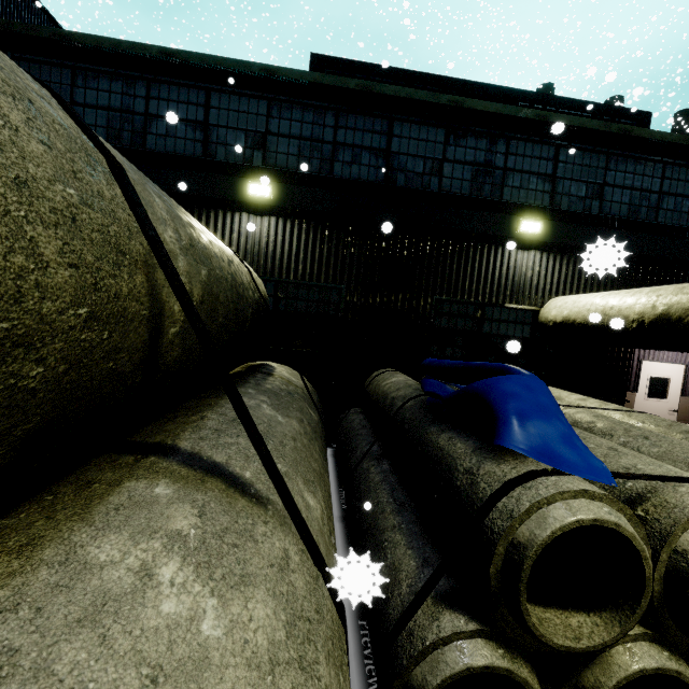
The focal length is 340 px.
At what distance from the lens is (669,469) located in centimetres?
263

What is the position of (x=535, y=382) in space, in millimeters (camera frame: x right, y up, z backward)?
(1810, -362, -3264)

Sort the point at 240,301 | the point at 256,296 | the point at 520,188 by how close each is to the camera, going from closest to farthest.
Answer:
1. the point at 240,301
2. the point at 256,296
3. the point at 520,188

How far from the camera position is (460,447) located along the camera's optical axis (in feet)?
10.0

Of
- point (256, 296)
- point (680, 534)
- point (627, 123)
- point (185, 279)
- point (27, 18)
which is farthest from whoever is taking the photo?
point (27, 18)

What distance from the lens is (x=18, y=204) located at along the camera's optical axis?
0.88 m

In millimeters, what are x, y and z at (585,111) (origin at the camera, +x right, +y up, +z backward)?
(7557, 7321, -10820)

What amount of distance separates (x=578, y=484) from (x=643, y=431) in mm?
2639

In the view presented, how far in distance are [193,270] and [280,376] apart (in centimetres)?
279

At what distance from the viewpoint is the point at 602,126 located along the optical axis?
7660 millimetres

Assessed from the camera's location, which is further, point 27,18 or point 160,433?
point 27,18

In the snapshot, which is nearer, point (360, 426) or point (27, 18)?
point (360, 426)

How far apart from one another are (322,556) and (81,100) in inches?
375

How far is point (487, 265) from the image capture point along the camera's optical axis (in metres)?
7.78

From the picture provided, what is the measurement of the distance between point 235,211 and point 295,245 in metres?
1.43

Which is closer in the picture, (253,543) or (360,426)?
(253,543)

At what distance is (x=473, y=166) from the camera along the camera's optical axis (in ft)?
25.4

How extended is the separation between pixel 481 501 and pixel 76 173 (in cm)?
278

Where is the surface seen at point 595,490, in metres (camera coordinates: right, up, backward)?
(1.55, -0.90, -2.13)

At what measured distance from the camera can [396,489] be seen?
152 inches

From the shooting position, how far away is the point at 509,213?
7691 mm

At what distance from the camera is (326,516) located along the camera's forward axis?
2.38 metres

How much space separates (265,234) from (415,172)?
358 cm
